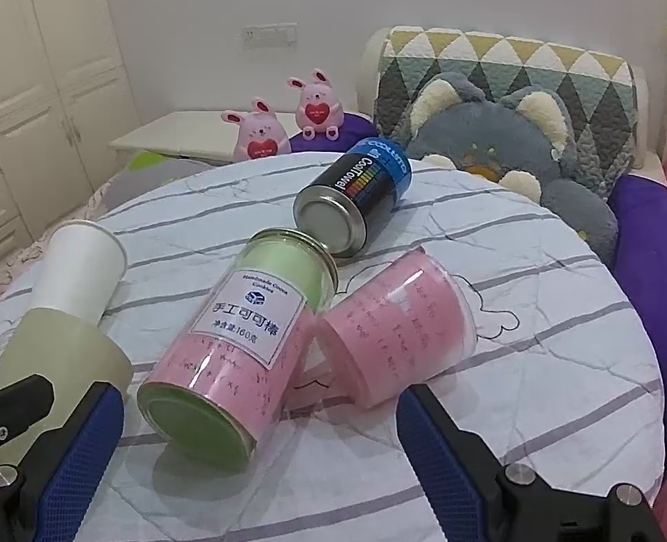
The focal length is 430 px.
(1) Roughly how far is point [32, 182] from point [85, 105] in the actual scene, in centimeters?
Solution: 45.0 cm
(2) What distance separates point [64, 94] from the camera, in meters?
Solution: 1.562 m
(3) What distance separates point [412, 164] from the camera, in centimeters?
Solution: 47.3 cm
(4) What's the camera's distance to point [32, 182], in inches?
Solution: 61.2 in
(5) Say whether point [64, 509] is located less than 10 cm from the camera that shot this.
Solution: yes
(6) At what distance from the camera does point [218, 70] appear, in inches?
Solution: 60.8 in
